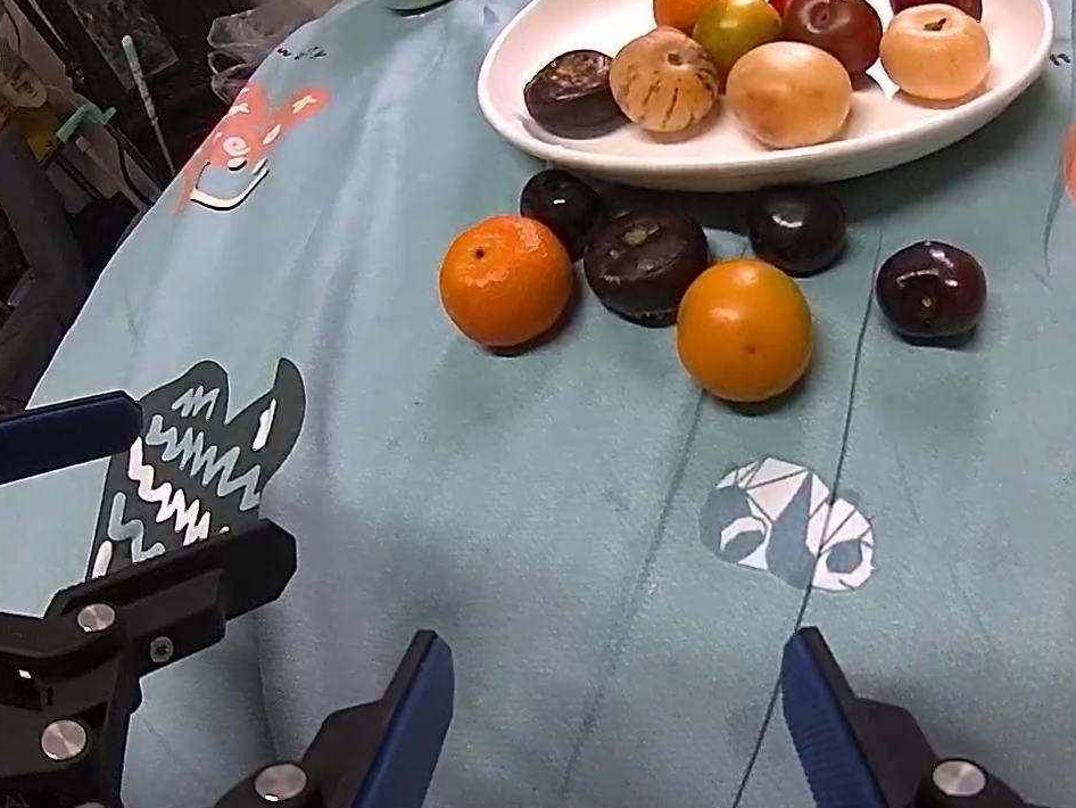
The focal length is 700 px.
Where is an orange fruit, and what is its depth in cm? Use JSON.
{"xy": [746, 321], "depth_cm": 17.4}
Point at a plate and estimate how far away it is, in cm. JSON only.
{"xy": [602, 3], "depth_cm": 32.1}
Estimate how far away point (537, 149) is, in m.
0.231
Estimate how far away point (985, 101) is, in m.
0.178
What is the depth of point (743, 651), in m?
0.165
